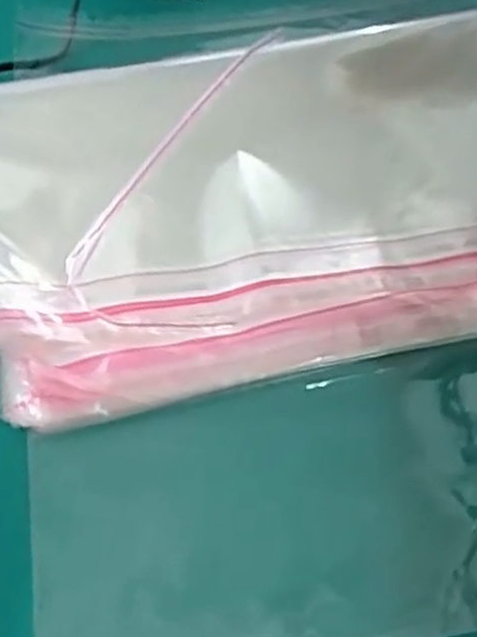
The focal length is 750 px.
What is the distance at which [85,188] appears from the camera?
1.325 feet

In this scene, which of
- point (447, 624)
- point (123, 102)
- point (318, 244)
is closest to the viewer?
point (447, 624)

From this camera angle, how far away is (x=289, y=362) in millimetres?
353

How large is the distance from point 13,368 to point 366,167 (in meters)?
0.208

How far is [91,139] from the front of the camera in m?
0.416

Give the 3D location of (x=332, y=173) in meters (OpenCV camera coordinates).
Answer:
(0.050, -0.077, 0.404)

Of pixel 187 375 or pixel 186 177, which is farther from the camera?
pixel 186 177

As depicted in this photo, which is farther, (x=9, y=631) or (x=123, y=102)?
(x=123, y=102)

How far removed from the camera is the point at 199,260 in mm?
383

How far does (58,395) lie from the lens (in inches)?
13.51

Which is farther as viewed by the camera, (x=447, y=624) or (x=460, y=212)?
(x=460, y=212)

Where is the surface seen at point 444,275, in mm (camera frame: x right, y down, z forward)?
(101, -21, 371)

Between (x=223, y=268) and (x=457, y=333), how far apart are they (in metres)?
0.118

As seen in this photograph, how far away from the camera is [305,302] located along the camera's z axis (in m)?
0.365

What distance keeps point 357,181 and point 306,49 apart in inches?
4.33

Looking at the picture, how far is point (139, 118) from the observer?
0.427 m

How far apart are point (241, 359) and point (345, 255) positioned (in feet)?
0.255

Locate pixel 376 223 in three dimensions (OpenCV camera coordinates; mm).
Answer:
(71, -48, 389)

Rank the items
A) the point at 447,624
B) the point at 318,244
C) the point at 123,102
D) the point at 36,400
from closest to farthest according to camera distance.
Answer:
the point at 447,624 < the point at 36,400 < the point at 318,244 < the point at 123,102

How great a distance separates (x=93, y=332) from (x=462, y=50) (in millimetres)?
269

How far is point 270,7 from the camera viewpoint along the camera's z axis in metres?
0.509

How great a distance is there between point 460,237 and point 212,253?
12.5 centimetres

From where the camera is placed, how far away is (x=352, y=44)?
47.2cm
